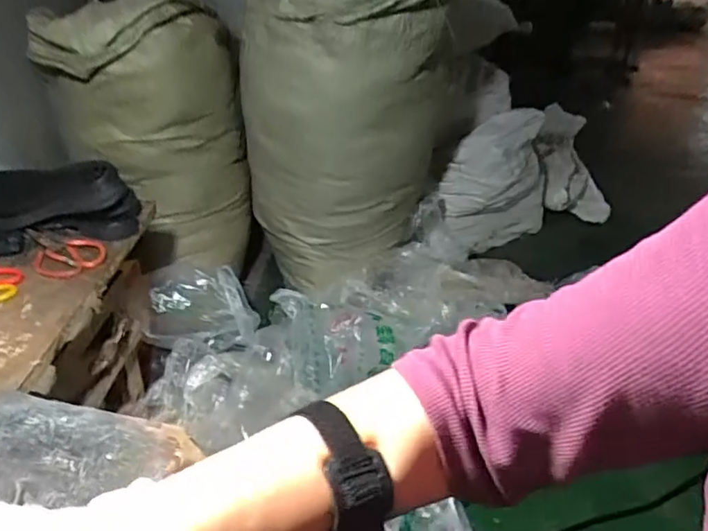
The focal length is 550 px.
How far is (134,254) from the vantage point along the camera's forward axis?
59.10 inches

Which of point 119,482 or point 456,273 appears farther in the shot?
point 456,273

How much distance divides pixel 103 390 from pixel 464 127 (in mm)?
1253

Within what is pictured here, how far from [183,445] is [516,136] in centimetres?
162.9

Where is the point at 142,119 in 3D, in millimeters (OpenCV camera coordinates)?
(-492, -340, 1274)

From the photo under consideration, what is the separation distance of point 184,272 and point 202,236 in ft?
0.867

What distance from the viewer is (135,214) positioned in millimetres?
1067

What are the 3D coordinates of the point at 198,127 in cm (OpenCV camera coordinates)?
(-38.5, -34.1, 136.2)

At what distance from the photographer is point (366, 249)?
1576 millimetres

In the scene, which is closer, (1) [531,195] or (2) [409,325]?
(2) [409,325]

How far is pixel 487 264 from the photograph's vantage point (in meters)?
1.657

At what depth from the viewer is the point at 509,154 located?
1834 mm

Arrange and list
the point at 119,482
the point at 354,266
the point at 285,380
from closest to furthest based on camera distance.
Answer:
the point at 119,482, the point at 285,380, the point at 354,266

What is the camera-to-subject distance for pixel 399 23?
3.438ft

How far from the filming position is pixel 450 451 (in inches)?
12.81

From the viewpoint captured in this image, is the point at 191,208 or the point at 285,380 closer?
the point at 285,380

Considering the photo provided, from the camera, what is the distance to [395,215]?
5.223 feet

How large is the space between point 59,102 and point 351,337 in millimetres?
894

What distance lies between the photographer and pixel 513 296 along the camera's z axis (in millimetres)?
1555

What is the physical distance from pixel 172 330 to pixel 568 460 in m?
1.149

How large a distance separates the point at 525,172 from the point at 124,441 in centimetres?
166.2

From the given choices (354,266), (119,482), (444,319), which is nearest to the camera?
(119,482)

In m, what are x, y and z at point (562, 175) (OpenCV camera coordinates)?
(0.826, -0.357, 2.232)
